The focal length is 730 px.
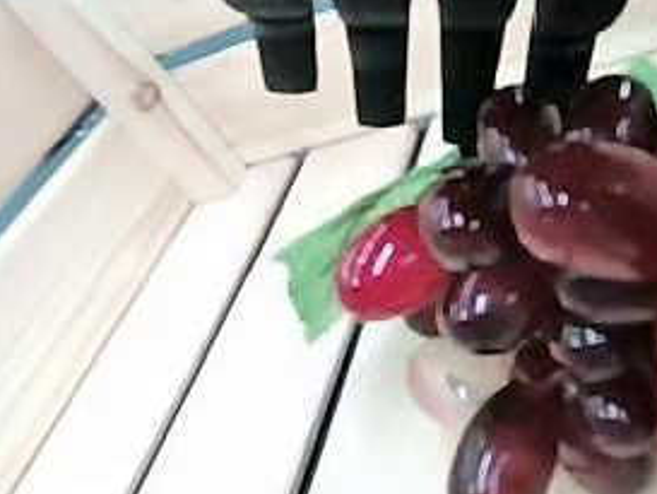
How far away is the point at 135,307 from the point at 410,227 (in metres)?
0.178

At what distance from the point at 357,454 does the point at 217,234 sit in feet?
0.480

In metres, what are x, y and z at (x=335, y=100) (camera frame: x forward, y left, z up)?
(0.324, -0.003, 0.066)

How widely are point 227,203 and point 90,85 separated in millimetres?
78

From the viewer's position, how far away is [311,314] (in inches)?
8.65

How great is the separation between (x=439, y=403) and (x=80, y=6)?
0.238 meters

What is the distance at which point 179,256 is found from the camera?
0.330m

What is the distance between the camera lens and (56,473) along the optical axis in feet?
0.882

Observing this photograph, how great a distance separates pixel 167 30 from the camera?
32.9 centimetres

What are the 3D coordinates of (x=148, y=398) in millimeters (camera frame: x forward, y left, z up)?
(274, 63, -53)

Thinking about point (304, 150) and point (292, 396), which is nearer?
point (292, 396)

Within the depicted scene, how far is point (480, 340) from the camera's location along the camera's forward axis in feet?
0.468

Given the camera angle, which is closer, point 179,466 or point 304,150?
point 179,466

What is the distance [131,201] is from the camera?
1.082 feet

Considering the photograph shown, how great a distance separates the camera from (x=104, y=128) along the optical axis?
32.9 cm

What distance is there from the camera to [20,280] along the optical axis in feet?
0.950

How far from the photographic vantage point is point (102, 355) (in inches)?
12.06

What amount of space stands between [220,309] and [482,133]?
164 millimetres

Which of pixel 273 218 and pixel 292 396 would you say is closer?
pixel 292 396

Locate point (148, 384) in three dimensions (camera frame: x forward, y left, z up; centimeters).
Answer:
(28.0, 6.4, -4.9)

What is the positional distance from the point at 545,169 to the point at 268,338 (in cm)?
16.3
